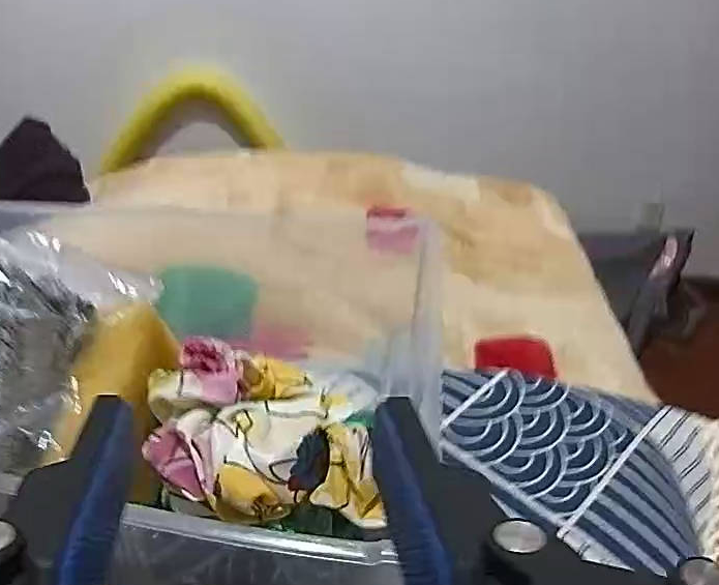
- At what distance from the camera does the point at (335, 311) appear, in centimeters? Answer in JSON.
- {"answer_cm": 29.5}
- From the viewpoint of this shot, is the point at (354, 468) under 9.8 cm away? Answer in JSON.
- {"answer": false}
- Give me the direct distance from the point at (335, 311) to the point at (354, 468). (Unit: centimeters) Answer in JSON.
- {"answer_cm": 14.2}
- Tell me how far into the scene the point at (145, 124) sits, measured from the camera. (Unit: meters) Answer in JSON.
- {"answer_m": 1.469}
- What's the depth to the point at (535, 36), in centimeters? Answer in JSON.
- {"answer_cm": 142.2}
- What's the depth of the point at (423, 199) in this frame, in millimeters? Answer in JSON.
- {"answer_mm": 834}
